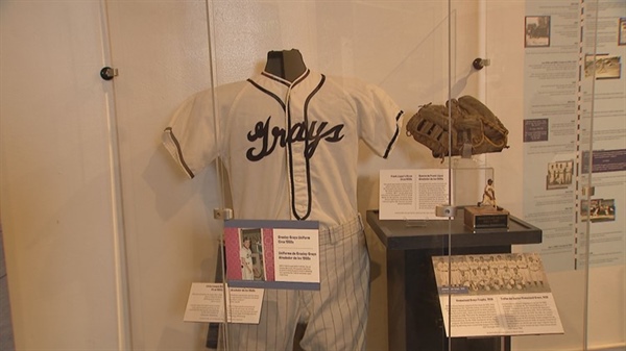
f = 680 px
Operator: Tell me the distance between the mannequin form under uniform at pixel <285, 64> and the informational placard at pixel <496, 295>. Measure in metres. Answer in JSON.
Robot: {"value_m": 0.92}
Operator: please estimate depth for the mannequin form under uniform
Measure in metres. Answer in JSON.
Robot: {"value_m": 2.05}
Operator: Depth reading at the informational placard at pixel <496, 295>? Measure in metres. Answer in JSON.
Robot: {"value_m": 1.94}
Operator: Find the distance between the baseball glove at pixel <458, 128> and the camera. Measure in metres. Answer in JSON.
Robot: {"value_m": 2.02}
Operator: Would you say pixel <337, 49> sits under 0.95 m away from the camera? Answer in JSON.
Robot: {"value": false}
